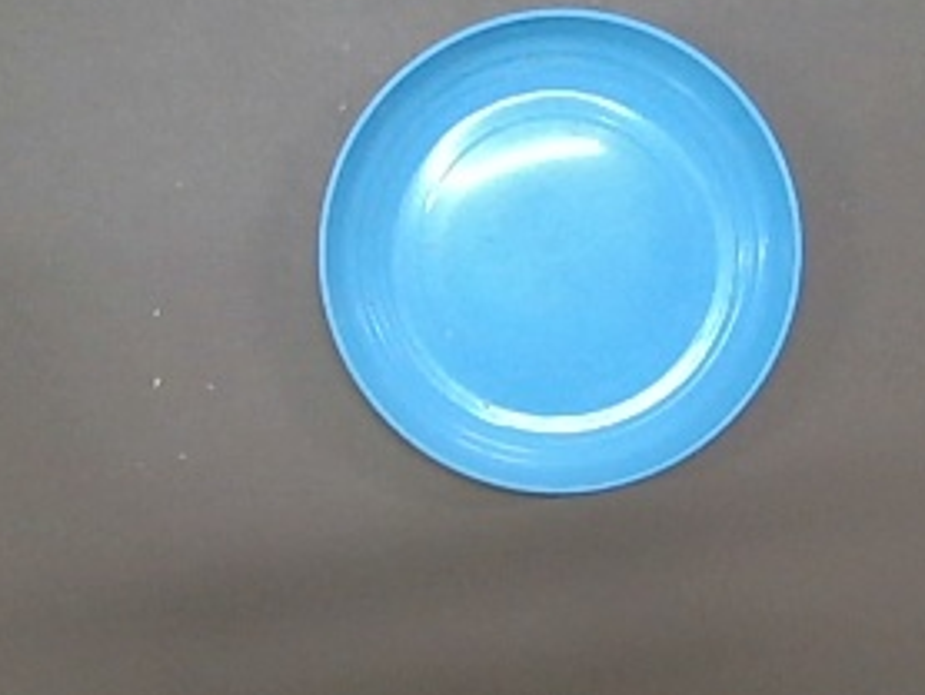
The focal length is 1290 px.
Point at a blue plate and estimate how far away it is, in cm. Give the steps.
Location: (560, 214)
Edges: (321, 251), (800, 251)
Span in pixels = 800 - 321 = 479 px
True span: about 19.8 cm
Distance from the camera = focal length * true span / span in pixels = 1290 * 19.8 / 479 = 53.3 cm
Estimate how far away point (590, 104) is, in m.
0.538
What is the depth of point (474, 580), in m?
0.567
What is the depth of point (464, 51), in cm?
52.7
